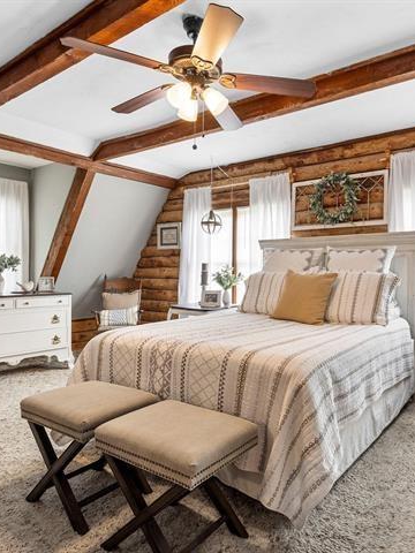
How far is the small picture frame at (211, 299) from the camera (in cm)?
425.2
